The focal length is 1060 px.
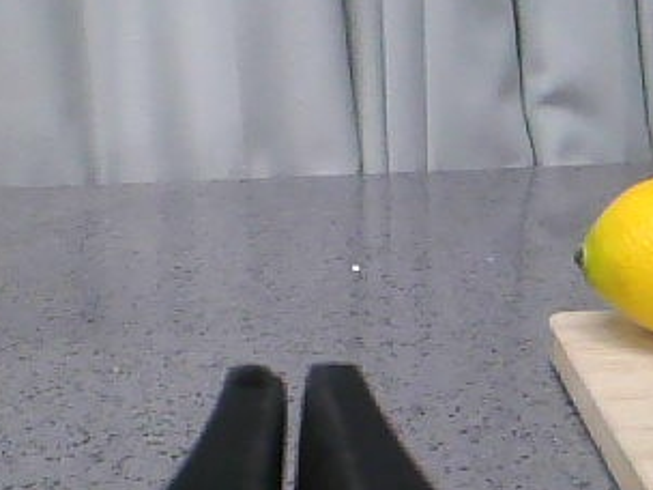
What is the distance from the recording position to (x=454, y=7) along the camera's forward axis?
71.5 centimetres

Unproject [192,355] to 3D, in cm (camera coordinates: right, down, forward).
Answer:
(-5.9, 4.8, 46.7)

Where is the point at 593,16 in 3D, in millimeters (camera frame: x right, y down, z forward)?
(183, -157, 721)

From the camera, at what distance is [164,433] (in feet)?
1.311

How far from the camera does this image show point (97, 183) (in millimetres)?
759

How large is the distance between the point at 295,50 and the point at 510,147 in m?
0.169

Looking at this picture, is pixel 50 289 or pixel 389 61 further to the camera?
pixel 389 61

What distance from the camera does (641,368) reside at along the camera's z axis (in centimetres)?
39.3

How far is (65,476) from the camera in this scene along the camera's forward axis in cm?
37.3

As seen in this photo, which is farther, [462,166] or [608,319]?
[462,166]

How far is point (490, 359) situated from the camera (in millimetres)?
450

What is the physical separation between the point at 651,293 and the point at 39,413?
235 millimetres

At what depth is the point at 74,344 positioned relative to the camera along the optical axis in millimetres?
481

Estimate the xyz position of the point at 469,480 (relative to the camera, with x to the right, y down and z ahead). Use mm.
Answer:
(47, 77, 361)

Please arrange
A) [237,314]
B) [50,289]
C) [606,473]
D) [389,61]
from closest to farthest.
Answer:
[606,473], [237,314], [50,289], [389,61]

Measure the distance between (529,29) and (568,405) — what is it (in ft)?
1.312

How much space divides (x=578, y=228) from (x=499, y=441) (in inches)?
10.18

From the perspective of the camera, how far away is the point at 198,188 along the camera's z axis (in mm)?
742

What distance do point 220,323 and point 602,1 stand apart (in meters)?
0.380

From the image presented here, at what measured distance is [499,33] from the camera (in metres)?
0.735

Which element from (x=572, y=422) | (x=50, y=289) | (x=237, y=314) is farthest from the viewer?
(x=50, y=289)

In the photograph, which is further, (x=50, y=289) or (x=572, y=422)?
(x=50, y=289)

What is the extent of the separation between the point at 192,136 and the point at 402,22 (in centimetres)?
17.3
